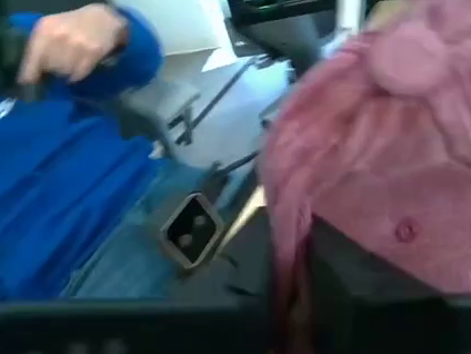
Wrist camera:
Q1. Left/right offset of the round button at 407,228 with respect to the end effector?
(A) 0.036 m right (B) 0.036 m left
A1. A

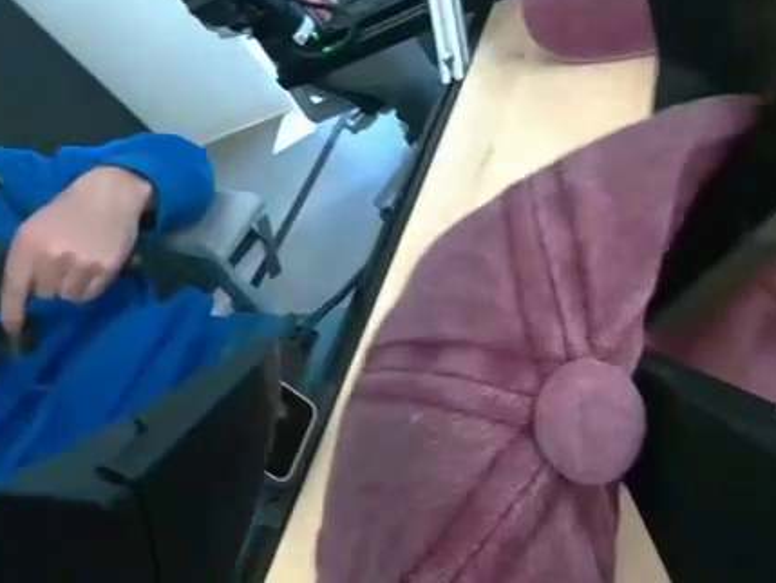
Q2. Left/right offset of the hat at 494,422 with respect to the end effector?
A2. 0.005 m right

